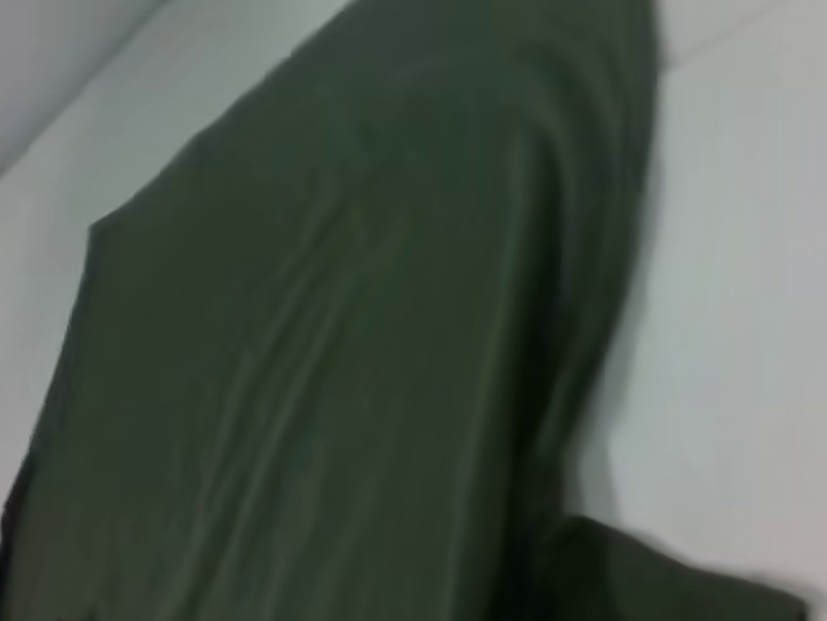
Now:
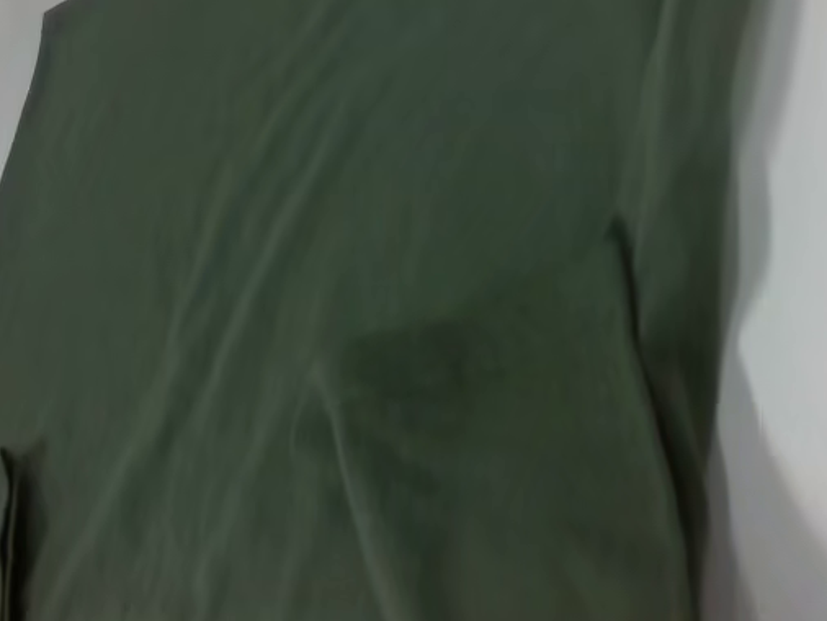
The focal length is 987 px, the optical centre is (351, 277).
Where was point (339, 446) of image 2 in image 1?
[336, 604]
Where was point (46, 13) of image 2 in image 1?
[91, 226]
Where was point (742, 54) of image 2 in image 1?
[625, 272]
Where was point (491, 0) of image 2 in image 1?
[446, 223]
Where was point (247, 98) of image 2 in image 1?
[260, 302]
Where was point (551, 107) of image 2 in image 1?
[491, 312]
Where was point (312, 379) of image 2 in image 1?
[314, 547]
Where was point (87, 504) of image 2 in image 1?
out of view
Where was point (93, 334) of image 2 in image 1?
[135, 514]
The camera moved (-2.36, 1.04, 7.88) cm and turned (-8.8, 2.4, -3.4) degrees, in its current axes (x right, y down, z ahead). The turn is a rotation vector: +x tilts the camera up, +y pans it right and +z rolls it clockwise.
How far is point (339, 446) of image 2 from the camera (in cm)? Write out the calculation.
Same point in image 1: (336, 604)
Lens distortion: small
With the camera's turn undone = (336, 604) rotated by (8.8, -2.4, 3.4) degrees = (282, 441)
Disparity in x = 282 - 339 = -57 px
Pixels from centre = 282 - 351 = -69 px
Depth = (focal length · move right - pixels from centre · move ahead) / disparity = (987 · (-2.36) - (-69) · 7.88) / (-57) = (-2329.32 - (-543.72)) / (-57) = -1785.6 / (-57) = 31.3 cm
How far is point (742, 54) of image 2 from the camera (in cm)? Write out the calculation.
Same point in image 1: (625, 272)
Lens distortion: small
With the camera's turn undone = (625, 272) rotated by (8.8, -2.4, 3.4) degrees = (588, 135)
Disparity in x = 588 - 742 = -154 px
Pixels from centre = 588 - 351 = 237 px
Depth = (focal length · move right - pixels from centre · move ahead) / disparity = (987 · (-2.36) - 237 · 7.88) / (-154) = (-2329.32 - 1867.56) / (-154) = -4196.88 / (-154) = 27.3 cm
